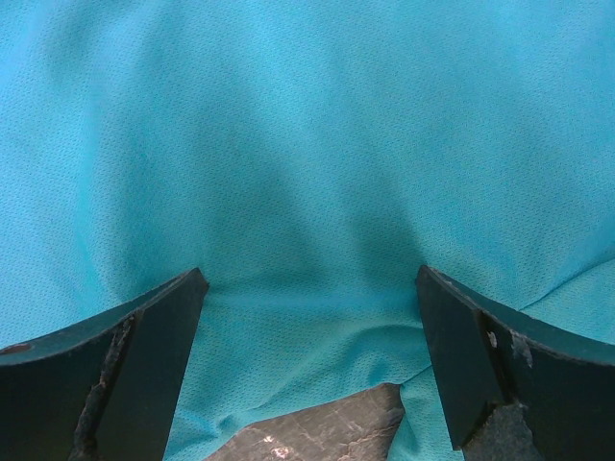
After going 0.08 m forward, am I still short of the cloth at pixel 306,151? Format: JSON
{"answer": false}
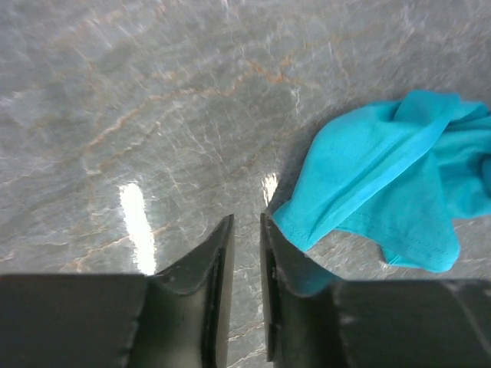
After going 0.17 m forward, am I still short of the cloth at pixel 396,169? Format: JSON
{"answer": false}
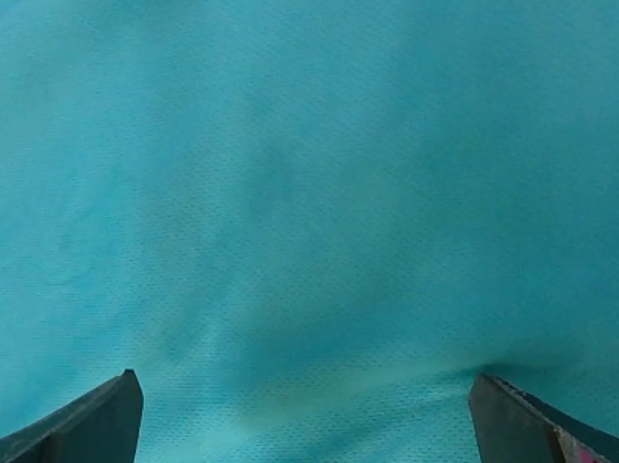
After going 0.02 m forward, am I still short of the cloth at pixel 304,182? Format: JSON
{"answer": true}
